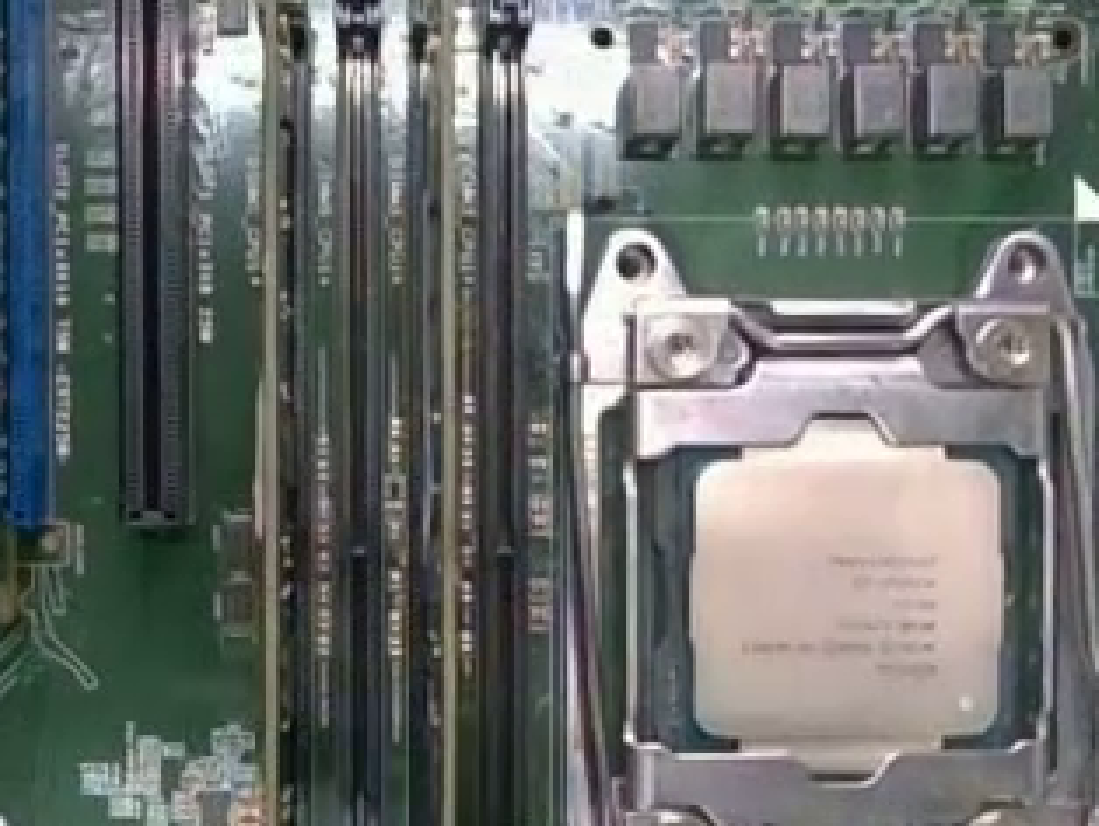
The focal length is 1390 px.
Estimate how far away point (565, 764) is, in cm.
19.8
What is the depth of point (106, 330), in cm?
19.8
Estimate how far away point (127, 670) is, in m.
0.199
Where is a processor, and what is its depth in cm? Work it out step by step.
Position in the image: (848, 607)
Endpoints: (847, 425), (847, 754)
Size in the image = 754 - 425 = 329 px
Physical size ≈ 4.6 cm
Depth = focal length · physical size / size in the image = 1390 · 4.6 / 329 = 19.4 cm
